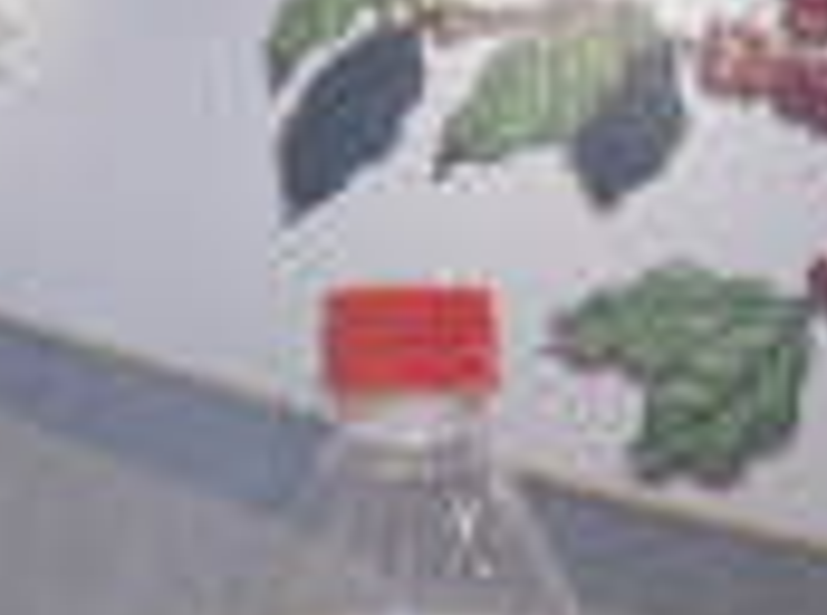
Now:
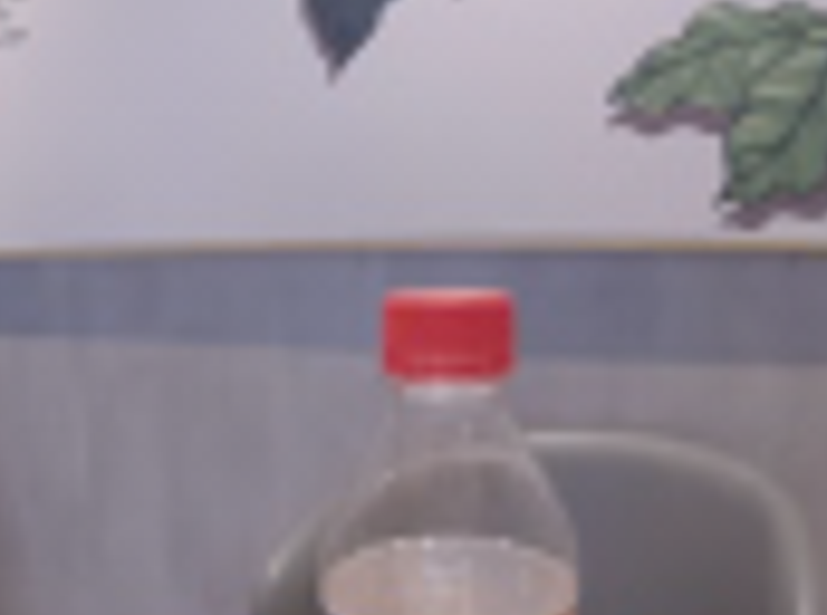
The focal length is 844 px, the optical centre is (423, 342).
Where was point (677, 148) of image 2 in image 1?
[601, 393]
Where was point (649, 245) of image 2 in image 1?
[547, 478]
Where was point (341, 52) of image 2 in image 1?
[302, 203]
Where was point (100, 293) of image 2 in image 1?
out of view
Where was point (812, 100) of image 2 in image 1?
[745, 378]
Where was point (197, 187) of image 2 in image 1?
[119, 287]
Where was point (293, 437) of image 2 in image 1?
[140, 565]
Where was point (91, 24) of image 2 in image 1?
[69, 86]
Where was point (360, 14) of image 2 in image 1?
[333, 170]
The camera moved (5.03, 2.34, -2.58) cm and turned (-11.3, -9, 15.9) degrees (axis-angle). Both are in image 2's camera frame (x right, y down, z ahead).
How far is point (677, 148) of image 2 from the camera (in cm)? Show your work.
Match in image 1: (601, 393)
Lens distortion: too large to triangulate
Depth ≈ 111.4 cm
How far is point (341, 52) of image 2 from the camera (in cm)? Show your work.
Match in image 1: (302, 203)
Lens distortion: too large to triangulate
Depth ≈ 123.1 cm
